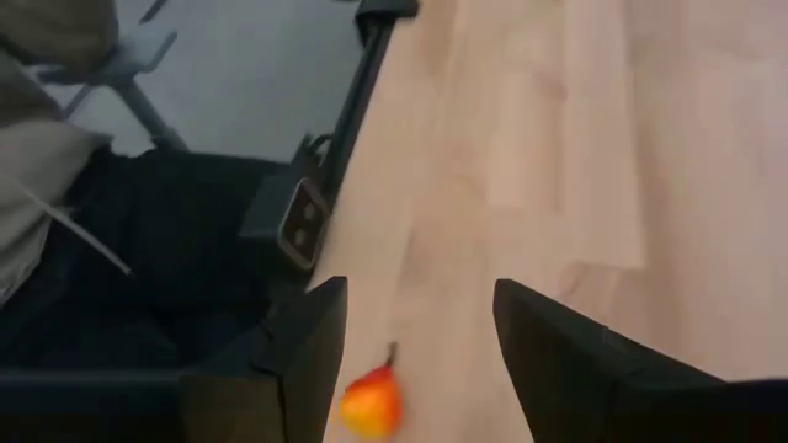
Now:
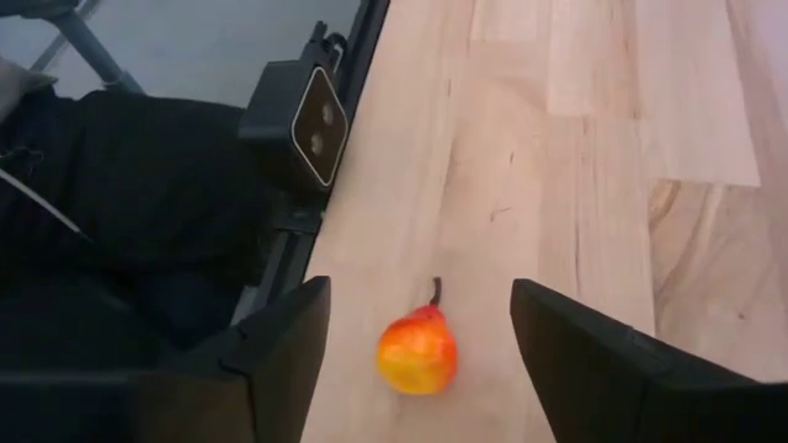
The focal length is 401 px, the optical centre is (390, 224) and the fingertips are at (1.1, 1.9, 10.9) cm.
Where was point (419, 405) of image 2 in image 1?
out of view
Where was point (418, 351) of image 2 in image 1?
[370, 405]
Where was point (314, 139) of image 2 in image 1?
[298, 233]
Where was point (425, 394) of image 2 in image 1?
[375, 437]
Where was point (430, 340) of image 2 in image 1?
[380, 396]
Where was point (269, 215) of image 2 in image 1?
[266, 285]
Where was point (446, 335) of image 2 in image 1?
[392, 392]
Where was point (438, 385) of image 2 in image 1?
[385, 431]
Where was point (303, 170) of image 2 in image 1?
[289, 259]
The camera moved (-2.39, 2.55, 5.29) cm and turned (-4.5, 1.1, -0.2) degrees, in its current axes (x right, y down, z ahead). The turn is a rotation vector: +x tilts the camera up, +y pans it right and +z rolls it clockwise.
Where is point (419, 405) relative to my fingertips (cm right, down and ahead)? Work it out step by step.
Match in image 1: out of view, so can't triangulate
Depth ≈ 15.7 cm
Right of the camera = (x − centre x) × depth ÷ focal length = (419 − 390) × 15.7 ÷ 401 = 1.1 cm
Down from the camera = (y − centre y) × depth ÷ focal length = (405 − 224) × 15.7 ÷ 401 = 7.1 cm
From the fingertips = (right, down, depth) − fingertips = (1.1, 7.1, 15.7) − (1.1, 1.9, 10.9) = (0.0, 5.2, 4.8) cm
Between the fingers? no
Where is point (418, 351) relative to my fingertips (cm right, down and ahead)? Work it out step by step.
Match in image 1: (370, 405)
Lens distortion: small
Without the rotation = (370, 405) rotated by (4.5, -1.1, 0.2) degrees = (362, 368)
Disparity in x = 362 − 418 = -56 px
Pixels from centre = 362 − 390 = -28 px
Depth = (focal length × move right − pixels from centre × move ahead) ÷ disparity = (401 × (-2.39) − (-28) × 5.29) ÷ (-56) = (-958.39 − (-148.12)) ÷ (-56) = -810.27 ÷ (-56) = 14.5 cm
Right of the camera = (x − centre x) × depth ÷ focal length = (418 − 390) × 14.5 ÷ 401 = 1.0 cm
Down from the camera = (y − centre y) × depth ÷ focal length = (351 − 224) × 14.5 ÷ 401 = 4.6 cm
From the fingertips = (right, down, depth) − fingertips = (1.0, 4.6, 14.5) − (1.1, 1.9, 10.9) = (-0.1, 2.7, 3.6) cm
Between the fingers? no
